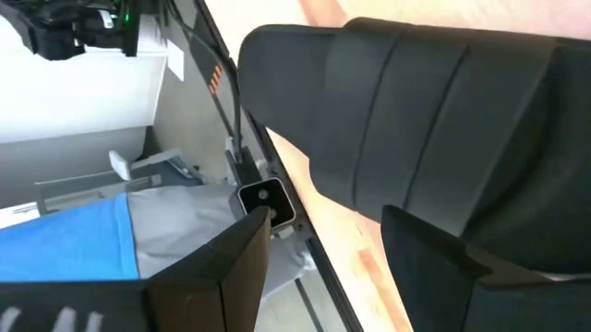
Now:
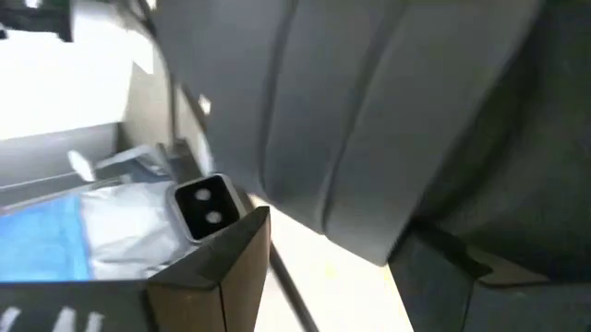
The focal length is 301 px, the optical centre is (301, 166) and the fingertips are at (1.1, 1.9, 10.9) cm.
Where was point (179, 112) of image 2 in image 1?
[241, 122]
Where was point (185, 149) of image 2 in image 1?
[248, 156]
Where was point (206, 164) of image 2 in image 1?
[264, 169]
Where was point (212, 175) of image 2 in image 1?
[271, 179]
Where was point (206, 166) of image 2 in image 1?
[264, 171]
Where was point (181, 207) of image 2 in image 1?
[245, 204]
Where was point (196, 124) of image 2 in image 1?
[255, 134]
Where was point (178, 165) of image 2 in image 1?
[241, 169]
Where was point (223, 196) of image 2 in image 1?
[278, 196]
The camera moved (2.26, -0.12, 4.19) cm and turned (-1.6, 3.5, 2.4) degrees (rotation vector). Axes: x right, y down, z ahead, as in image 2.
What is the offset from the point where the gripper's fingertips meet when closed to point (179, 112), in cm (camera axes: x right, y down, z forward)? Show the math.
Same point in image 1: (241, 122)
Lens distortion: small
With the camera's turn undone = (241, 122) rotated by (1.6, -3.5, -2.4) degrees = (219, 116)
Shift in x = 219 - 179 = 40 px
Pixels from centre = 219 - 301 = -82 px
Depth = (focal length * move right - pixels from centre * move ahead) / shift = (301 * 2.26 - (-82) * 4.19) / 40 = (680.26 - (-343.58)) / 40 = 1023.84 / 40 = 25.6 cm
Right of the camera = (x - centre x) * depth / focal length = (179 - 301) * 25.6 / 301 = -10.4 cm
Down from the camera = (y - centre y) * depth / focal length = (112 - 166) * 25.6 / 301 = -4.6 cm
From the fingertips = (right, down, depth) - fingertips = (-10.4, -4.6, 25.6) - (1.1, 1.9, 10.9) = (-11.5, -6.5, 14.7) cm
Is that point where the fingertips would close? no
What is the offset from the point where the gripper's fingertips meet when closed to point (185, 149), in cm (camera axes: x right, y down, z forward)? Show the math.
Same point in image 1: (248, 156)
Lens distortion: small
With the camera's turn undone = (248, 156) rotated by (1.6, -3.5, -2.4) degrees = (228, 150)
Shift in x = 228 - 185 = 43 px
Pixels from centre = 228 - 301 = -73 px
Depth = (focal length * move right - pixels from centre * move ahead) / shift = (301 * 2.26 - (-73) * 4.19) / 43 = (680.26 - (-305.87)) / 43 = 986.13 / 43 = 22.9 cm
Right of the camera = (x - centre x) * depth / focal length = (185 - 301) * 22.9 / 301 = -8.8 cm
Down from the camera = (y - centre y) * depth / focal length = (149 - 166) * 22.9 / 301 = -1.3 cm
From the fingertips = (right, down, depth) - fingertips = (-8.8, -1.3, 22.9) - (1.1, 1.9, 10.9) = (-9.9, -3.2, 12.0) cm
Is that point where the fingertips would close? no
